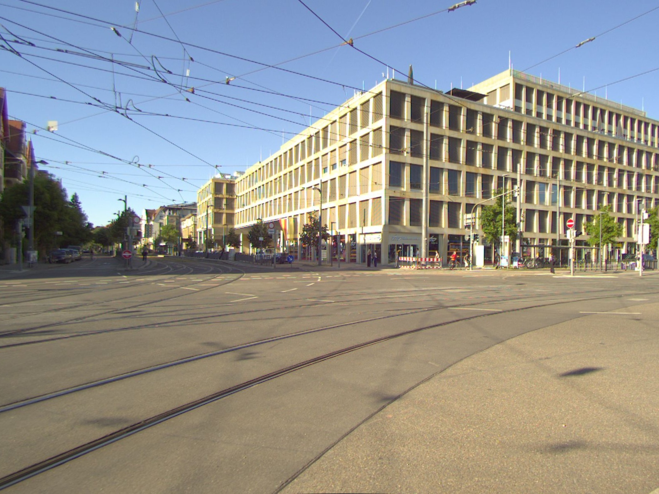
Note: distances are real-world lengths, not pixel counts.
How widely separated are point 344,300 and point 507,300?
485 cm

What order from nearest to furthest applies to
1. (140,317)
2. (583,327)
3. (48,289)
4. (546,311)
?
(583,327) → (140,317) → (546,311) → (48,289)

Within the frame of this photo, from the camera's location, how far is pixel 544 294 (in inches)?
529

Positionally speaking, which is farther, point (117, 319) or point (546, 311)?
point (546, 311)

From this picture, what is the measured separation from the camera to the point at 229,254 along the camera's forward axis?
5155 cm

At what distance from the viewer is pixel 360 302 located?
10.9m

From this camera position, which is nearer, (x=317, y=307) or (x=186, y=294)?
(x=317, y=307)

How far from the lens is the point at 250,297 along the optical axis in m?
11.8

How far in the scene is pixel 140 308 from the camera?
946 centimetres

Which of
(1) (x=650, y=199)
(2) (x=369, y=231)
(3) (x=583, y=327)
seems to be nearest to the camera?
(3) (x=583, y=327)

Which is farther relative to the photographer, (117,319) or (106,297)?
(106,297)

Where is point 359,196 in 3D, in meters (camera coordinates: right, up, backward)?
(3.67, 5.83, -48.52)

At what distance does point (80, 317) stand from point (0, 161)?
6906 centimetres

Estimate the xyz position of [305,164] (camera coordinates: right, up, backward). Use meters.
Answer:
(-3.60, 12.26, -63.27)

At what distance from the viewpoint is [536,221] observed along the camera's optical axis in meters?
54.6

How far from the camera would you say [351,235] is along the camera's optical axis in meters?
50.5

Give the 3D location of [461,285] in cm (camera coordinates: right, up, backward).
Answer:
(548, -154, -1653)

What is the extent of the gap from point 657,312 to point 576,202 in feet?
187

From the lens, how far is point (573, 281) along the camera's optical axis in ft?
64.0

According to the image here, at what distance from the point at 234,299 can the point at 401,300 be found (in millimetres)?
4653

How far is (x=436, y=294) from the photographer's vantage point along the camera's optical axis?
1319 centimetres

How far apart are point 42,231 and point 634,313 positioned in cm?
6261

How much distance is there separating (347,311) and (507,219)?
37.7 metres
